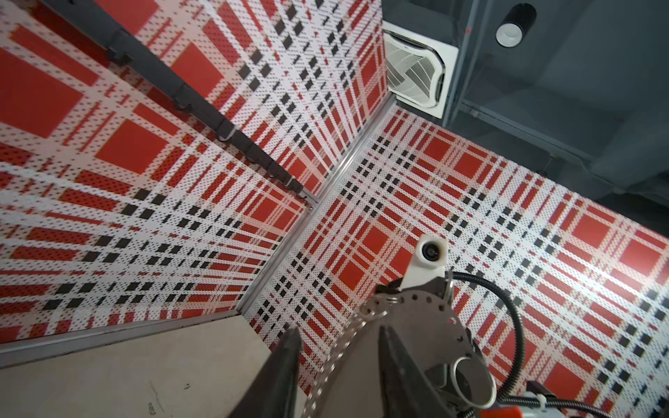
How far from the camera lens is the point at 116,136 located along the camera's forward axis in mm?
346

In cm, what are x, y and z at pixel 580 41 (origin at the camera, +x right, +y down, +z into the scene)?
(212.5, -136.6, 207.0)

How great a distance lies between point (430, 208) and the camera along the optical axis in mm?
793

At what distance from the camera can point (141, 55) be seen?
283 millimetres

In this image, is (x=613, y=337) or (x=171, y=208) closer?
(x=171, y=208)

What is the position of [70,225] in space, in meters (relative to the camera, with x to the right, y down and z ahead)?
(-0.422, 0.027, 0.367)

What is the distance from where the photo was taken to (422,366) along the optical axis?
0.176 meters

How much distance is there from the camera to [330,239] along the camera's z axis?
2.824ft

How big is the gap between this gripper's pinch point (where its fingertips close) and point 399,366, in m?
0.030

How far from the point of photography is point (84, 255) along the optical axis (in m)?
0.407

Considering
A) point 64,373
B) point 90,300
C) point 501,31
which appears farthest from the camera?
point 501,31

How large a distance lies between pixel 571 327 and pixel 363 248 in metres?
0.592

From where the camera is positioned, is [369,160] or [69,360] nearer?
[69,360]

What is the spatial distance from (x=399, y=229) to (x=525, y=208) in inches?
14.90

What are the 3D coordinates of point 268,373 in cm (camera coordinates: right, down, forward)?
(-2.1, 4.5, 6.8)

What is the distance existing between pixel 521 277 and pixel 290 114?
766 mm

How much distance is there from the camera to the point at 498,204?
2.425 ft

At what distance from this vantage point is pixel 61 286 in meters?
0.409

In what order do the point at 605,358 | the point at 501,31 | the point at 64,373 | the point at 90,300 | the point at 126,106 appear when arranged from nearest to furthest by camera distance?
the point at 126,106
the point at 64,373
the point at 90,300
the point at 605,358
the point at 501,31

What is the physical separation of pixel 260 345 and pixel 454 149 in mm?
885

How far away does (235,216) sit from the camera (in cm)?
63.0

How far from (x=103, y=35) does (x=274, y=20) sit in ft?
0.849

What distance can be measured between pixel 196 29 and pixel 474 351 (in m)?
0.498

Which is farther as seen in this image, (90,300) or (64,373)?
(90,300)

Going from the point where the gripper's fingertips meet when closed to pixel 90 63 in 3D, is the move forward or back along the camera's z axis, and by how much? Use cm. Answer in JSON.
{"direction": "forward", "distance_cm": 19.3}

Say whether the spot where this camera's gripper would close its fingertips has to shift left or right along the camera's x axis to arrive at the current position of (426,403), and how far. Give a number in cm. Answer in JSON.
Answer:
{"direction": "right", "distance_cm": 2.3}

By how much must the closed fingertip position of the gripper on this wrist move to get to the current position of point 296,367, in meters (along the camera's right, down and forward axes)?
(-0.015, 0.003, -0.010)
